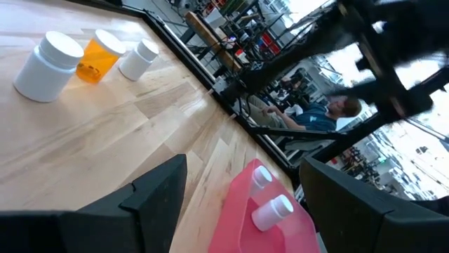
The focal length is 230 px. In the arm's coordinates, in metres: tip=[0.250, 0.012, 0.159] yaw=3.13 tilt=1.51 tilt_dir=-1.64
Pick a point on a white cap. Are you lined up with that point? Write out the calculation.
White cap: pixel (105, 39)
Spot straight below the gripper: below the image
Gap right in the image ~ -0.155 m
Gap up in the image ~ 0.241 m
Image right, in the arm's axes = (cos(yaw), sin(yaw)) = (cos(3.13), sin(3.13)) = (-1.000, 0.012)
Image up, in the arm's axes = (-sin(yaw), cos(yaw)) = (-0.012, -1.000)
Move = gap right * image right + gap up * image up = -0.155 * (-1.000, 0.012) + 0.241 * (-0.012, -1.000) = (0.152, -0.243) m
Goal = tip + move = (0.250, 0.012) + (0.152, -0.243) = (0.402, -0.231) m
Distance to move = sqrt(0.152**2 + (-0.243)**2) = 0.287 m
Lined up (within 0.02 m)? 0.287 >= 0.02, so no
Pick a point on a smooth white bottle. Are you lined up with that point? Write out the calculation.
Smooth white bottle: pixel (271, 213)
Spot straight below the gripper: below the image
Gap right in the image ~ 0.225 m
Gap up in the image ~ 0.213 m
Image right, in the arm's axes = (cos(yaw), sin(yaw)) = (cos(3.13), sin(3.13)) = (-1.000, 0.012)
Image up, in the arm's axes = (-sin(yaw), cos(yaw)) = (-0.012, -1.000)
Move = gap right * image right + gap up * image up = 0.225 * (-1.000, 0.012) + 0.213 * (-0.012, -1.000) = (-0.228, -0.210) m
Goal = tip + move = (0.250, 0.012) + (-0.228, -0.210) = (0.022, -0.198) m
Distance to move = sqrt((-0.228)**2 + (-0.210)**2) = 0.310 m
Lined up (within 0.02 m)? 0.310 >= 0.02, so no
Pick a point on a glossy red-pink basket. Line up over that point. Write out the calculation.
Glossy red-pink basket: pixel (290, 237)
Spot straight below the gripper: below the image
Gap right in the image ~ 0.328 m
Gap up in the image ~ 0.238 m
Image right, in the arm's axes = (cos(yaw), sin(yaw)) = (cos(3.13), sin(3.13)) = (-1.000, 0.012)
Image up, in the arm's axes = (-sin(yaw), cos(yaw)) = (-0.012, -1.000)
Move = gap right * image right + gap up * image up = 0.328 * (-1.000, 0.012) + 0.238 * (-0.012, -1.000) = (-0.331, -0.234) m
Goal = tip + move = (0.250, 0.012) + (-0.331, -0.234) = (-0.081, -0.222) m
Distance to move = sqrt((-0.331)**2 + (-0.234)**2) = 0.405 m
Lined up before moving (within 0.02 m)? 0.405 >= 0.02, so no
